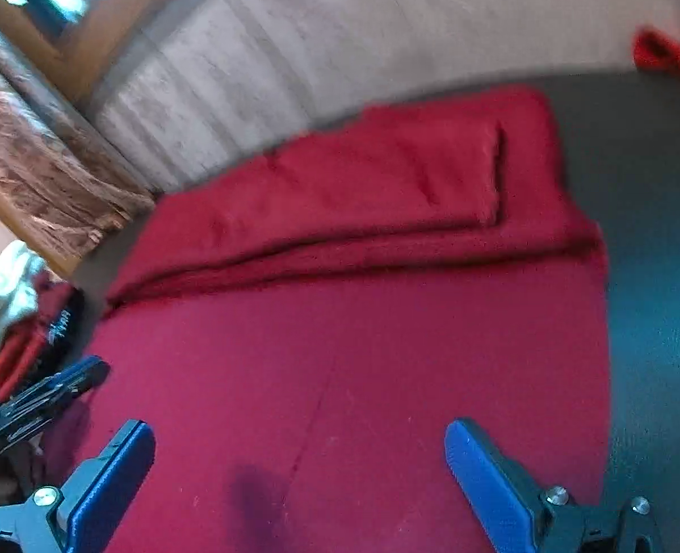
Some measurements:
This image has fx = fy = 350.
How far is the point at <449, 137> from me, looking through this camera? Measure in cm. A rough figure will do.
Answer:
24 centimetres
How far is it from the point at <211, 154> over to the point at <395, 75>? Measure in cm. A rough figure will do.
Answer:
38 centimetres
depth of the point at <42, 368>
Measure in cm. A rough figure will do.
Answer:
35 centimetres
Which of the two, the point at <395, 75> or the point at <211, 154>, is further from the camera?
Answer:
the point at <211, 154>
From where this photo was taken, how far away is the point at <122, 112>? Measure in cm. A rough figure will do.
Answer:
57 centimetres
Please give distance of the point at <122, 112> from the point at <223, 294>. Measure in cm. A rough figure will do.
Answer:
57 centimetres
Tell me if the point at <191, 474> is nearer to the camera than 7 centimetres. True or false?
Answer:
false
